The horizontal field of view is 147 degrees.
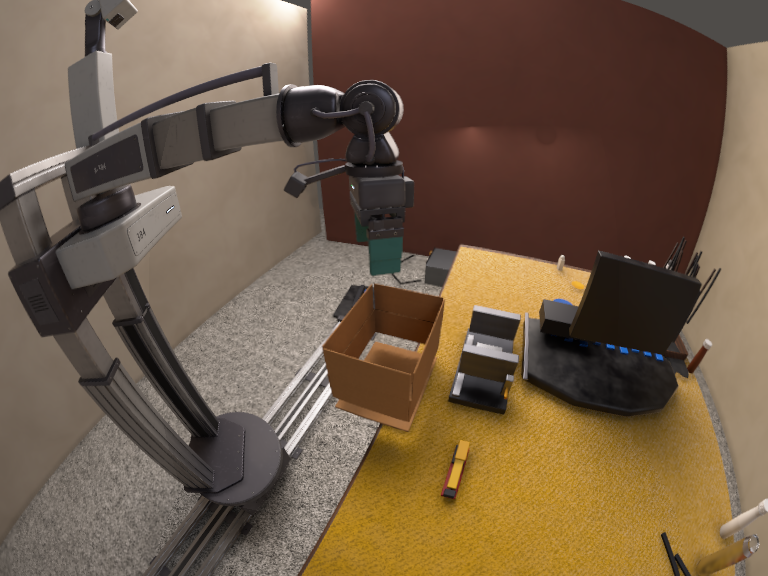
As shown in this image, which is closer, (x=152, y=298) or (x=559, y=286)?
(x=559, y=286)

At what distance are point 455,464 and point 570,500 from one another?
26.7 centimetres

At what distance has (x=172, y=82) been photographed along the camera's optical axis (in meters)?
1.241

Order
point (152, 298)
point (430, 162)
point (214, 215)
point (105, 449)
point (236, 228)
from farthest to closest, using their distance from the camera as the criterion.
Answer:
1. point (430, 162)
2. point (236, 228)
3. point (214, 215)
4. point (152, 298)
5. point (105, 449)

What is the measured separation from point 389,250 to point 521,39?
7.737ft

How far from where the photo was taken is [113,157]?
0.315m

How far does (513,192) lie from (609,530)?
2330 mm

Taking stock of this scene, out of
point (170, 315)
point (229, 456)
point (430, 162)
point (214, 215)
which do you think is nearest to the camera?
point (229, 456)

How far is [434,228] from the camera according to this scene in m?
2.646

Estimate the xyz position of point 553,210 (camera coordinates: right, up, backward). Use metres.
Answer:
(1.388, 0.635, -2.128)

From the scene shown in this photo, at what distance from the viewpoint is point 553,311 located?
2.485ft

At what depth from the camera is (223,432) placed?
102.6cm

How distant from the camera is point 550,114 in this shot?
5.726 feet

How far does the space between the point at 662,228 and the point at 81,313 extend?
3332 millimetres

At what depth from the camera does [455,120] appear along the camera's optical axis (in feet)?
6.780

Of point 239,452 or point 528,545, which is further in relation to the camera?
point 239,452

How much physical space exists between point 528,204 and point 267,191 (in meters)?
2.228

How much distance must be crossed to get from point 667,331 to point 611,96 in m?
2.067

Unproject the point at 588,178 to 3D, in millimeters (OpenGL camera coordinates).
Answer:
(1610, 862, -1867)

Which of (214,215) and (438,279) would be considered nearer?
(214,215)

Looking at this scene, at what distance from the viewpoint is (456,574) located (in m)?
0.332

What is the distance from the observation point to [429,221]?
103.49 inches

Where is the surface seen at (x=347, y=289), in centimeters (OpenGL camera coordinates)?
(-29.1, -1.2, -237.4)
